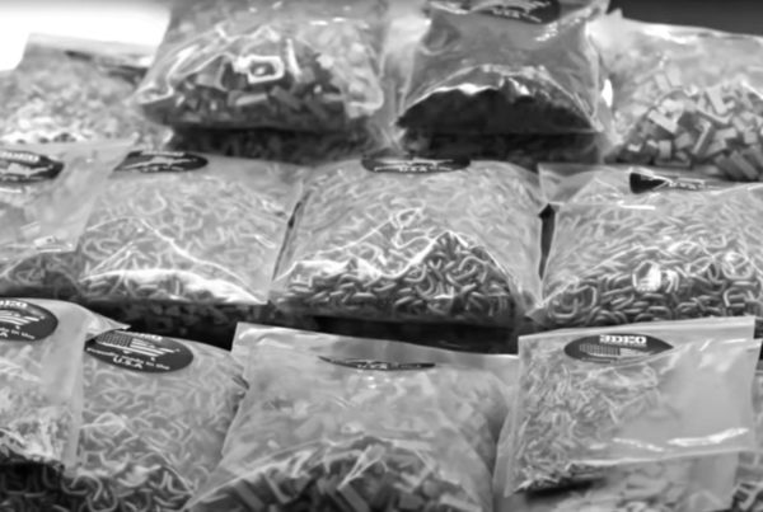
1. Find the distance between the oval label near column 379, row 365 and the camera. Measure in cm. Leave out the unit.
100.1
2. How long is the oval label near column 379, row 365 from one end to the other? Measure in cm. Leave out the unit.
6.1
